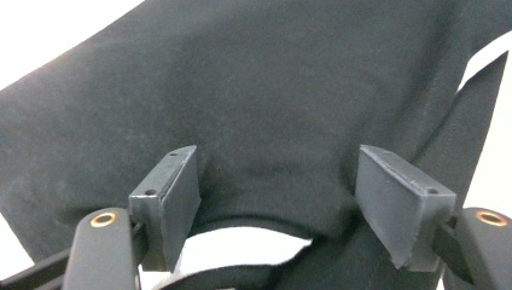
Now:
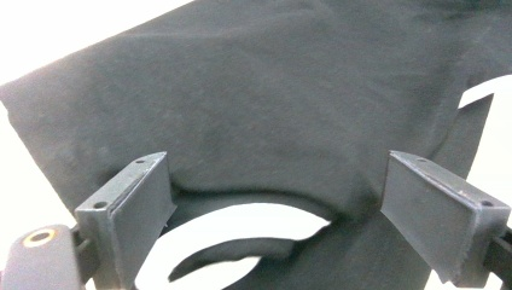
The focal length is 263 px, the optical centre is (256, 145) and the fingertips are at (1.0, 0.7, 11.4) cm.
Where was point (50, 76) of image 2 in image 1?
[5, 102]
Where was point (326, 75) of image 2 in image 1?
[306, 60]
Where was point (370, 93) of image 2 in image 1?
[357, 75]
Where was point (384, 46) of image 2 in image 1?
[373, 15]
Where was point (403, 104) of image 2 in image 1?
[395, 83]
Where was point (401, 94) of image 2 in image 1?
[392, 72]
